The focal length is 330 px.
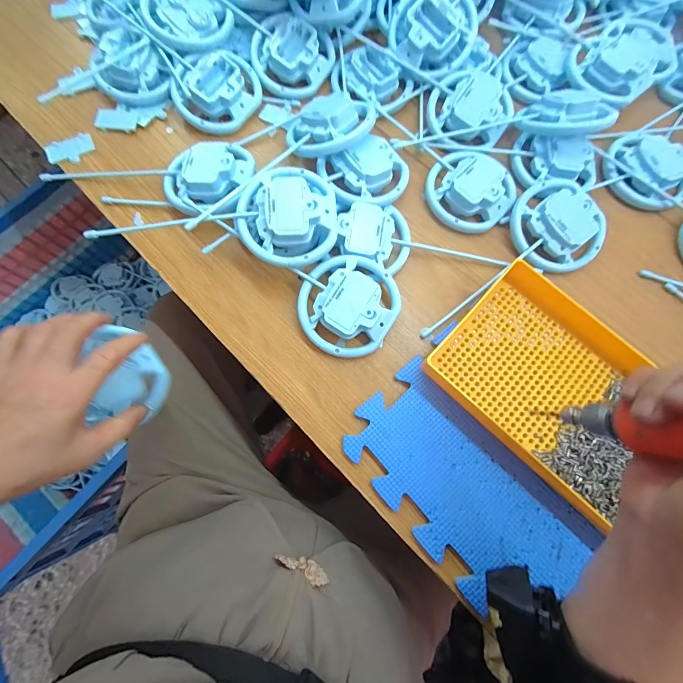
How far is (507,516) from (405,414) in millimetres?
129

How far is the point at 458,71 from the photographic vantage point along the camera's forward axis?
40.8cm

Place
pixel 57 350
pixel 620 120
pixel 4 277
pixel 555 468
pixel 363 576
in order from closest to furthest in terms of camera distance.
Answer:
pixel 57 350
pixel 555 468
pixel 363 576
pixel 620 120
pixel 4 277

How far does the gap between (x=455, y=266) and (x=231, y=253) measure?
0.255m

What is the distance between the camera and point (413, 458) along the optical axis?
309mm

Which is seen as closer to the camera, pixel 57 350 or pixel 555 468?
pixel 57 350

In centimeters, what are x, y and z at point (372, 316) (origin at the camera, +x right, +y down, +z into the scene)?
(3.1, -2.5, 31.9)

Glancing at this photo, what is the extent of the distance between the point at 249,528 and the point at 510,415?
278 millimetres

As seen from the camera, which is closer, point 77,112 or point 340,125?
point 340,125

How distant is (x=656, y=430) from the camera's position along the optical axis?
0.556 feet

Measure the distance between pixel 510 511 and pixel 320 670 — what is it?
0.663 feet

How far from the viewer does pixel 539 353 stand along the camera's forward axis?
0.331 m

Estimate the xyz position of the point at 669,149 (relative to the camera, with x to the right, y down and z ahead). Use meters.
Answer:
(0.394, -0.231, 0.391)

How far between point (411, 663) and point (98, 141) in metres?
0.686

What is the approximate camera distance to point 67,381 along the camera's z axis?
0.777 ft

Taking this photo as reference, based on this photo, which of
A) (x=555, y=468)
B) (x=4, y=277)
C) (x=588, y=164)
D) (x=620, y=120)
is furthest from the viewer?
(x=4, y=277)

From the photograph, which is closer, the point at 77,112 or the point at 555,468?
the point at 555,468

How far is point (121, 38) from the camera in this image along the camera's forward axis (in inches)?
15.77

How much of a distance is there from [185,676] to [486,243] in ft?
1.476

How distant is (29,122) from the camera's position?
417 mm

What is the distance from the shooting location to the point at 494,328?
0.336 metres

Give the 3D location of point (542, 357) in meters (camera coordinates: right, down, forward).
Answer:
(0.203, 0.016, 0.329)

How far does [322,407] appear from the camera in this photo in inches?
12.86
